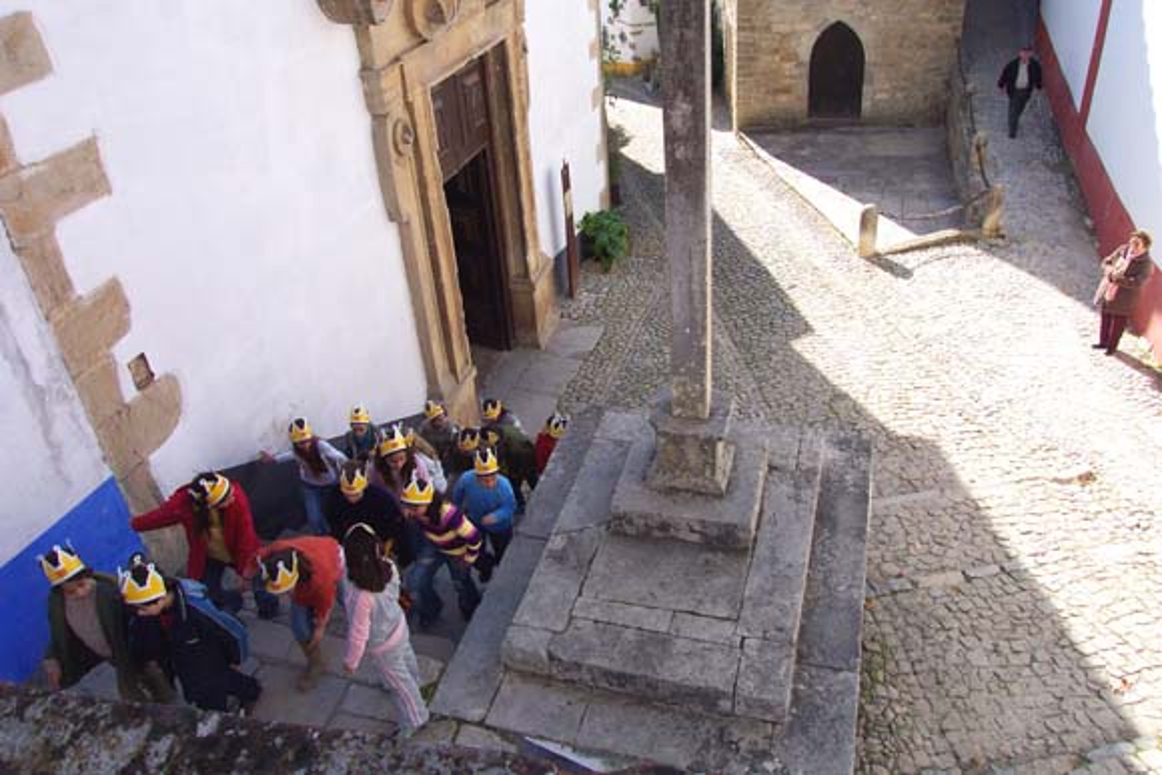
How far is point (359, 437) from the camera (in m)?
6.469
